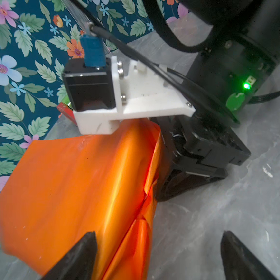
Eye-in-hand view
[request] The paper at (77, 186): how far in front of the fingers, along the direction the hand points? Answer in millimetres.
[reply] 68
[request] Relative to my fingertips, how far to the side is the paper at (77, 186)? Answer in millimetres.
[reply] left by 80
